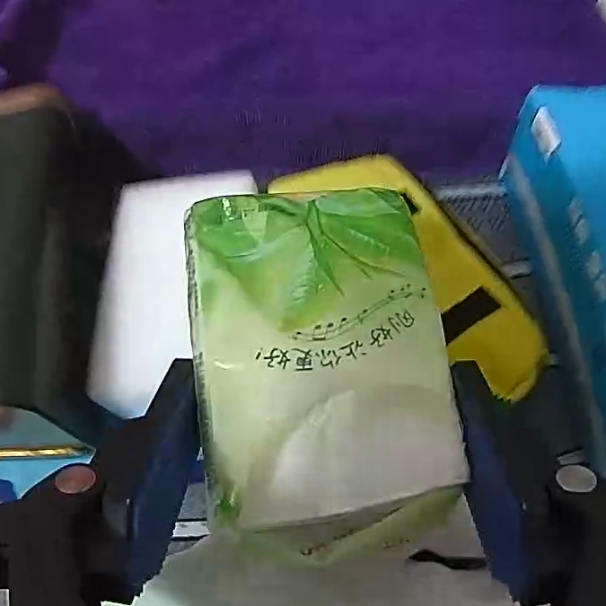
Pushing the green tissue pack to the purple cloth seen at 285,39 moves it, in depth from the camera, farther
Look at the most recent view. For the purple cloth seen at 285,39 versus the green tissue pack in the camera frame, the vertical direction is up.
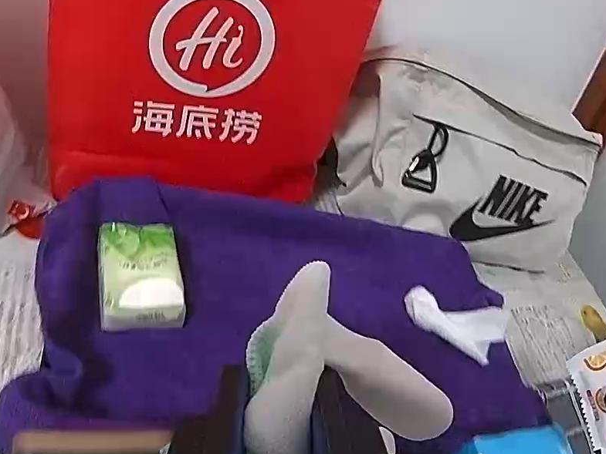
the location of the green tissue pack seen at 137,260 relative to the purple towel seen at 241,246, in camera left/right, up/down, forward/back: 6 cm to the left, 1 cm down and 8 cm back
